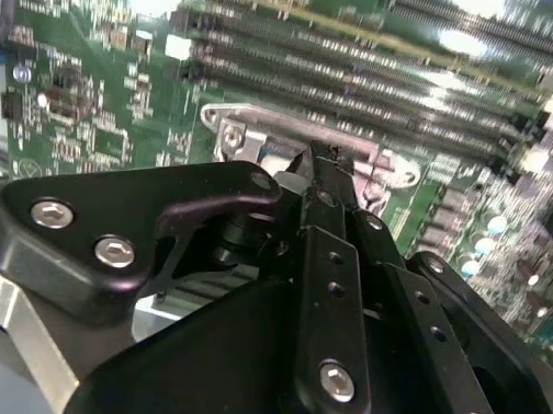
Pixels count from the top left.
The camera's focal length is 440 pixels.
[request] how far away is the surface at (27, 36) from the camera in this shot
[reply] 7.5in.
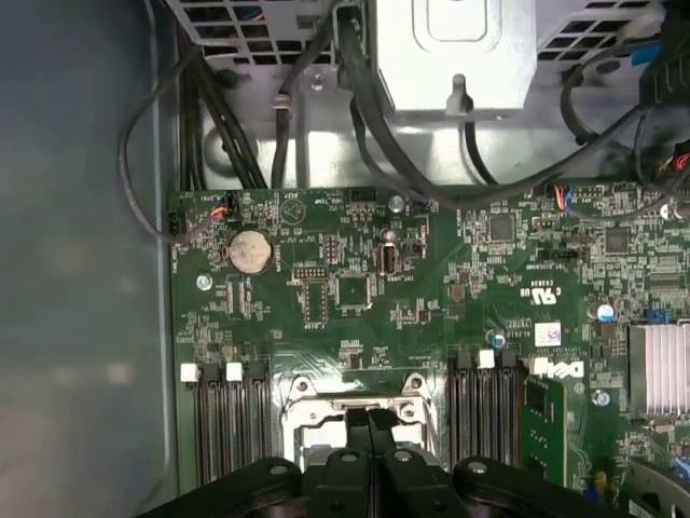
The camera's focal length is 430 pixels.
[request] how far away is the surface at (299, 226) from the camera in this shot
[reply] 8.2in.
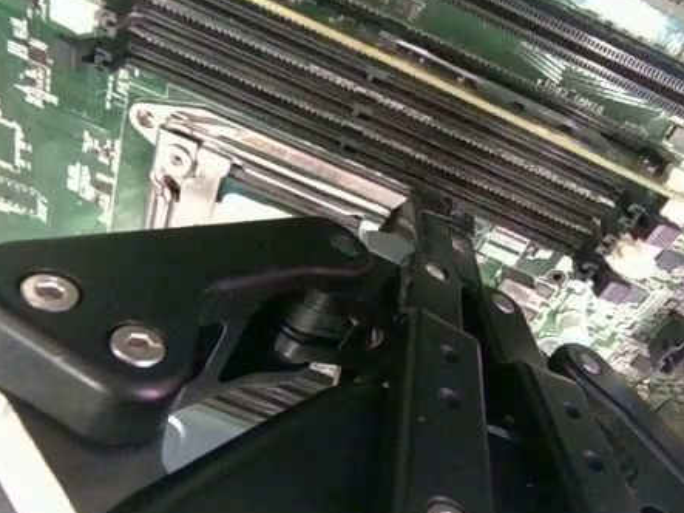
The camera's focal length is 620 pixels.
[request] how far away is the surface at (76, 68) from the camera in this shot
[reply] 5.9in.
